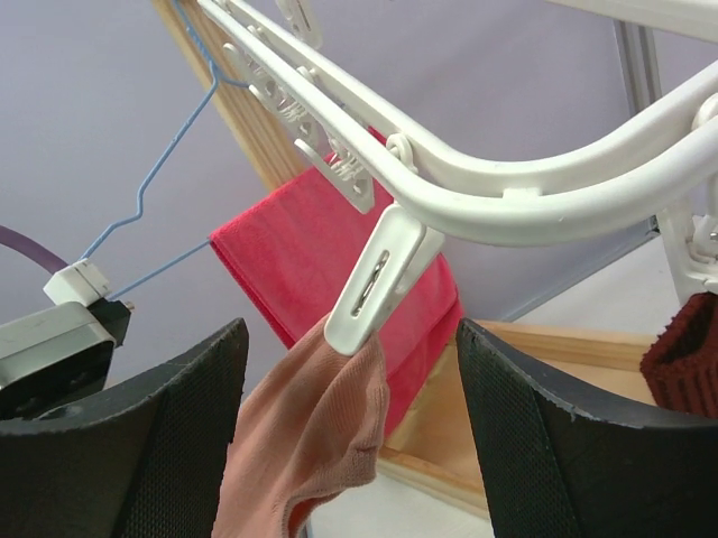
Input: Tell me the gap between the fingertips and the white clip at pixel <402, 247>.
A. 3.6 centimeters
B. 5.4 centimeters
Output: A
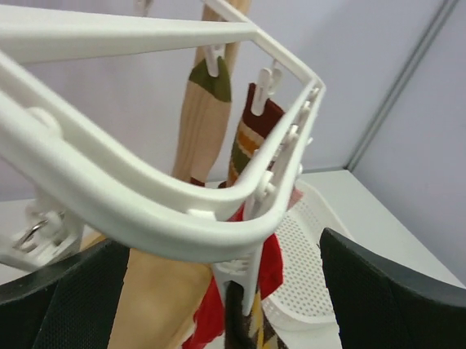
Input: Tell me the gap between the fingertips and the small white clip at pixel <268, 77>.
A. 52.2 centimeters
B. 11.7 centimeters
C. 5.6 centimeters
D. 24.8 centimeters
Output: D
